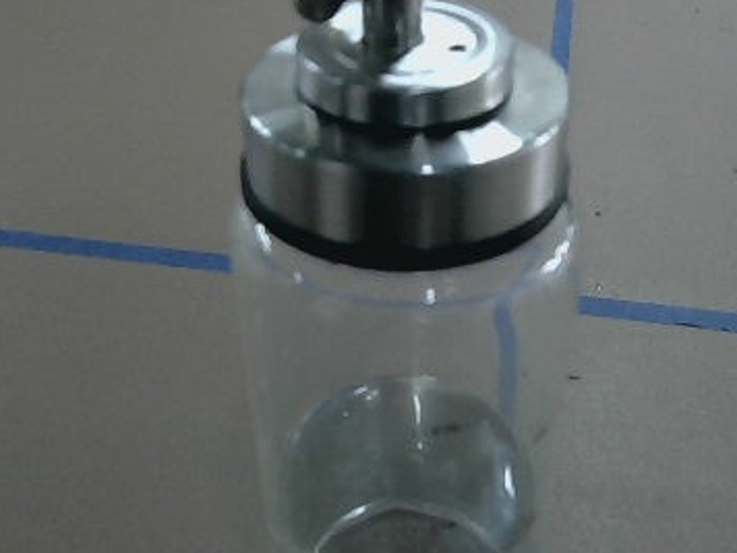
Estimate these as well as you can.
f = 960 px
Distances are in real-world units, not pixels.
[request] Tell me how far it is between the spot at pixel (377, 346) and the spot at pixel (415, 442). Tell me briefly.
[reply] About 0.021 m apart.
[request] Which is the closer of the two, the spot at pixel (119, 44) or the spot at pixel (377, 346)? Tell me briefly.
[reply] the spot at pixel (377, 346)
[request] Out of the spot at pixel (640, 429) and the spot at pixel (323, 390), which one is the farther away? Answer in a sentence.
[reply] I think the spot at pixel (640, 429).
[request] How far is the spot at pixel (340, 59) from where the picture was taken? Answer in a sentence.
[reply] I'd estimate 0.136 m.
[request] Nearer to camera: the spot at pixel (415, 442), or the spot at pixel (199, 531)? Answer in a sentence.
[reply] That's the spot at pixel (415, 442).
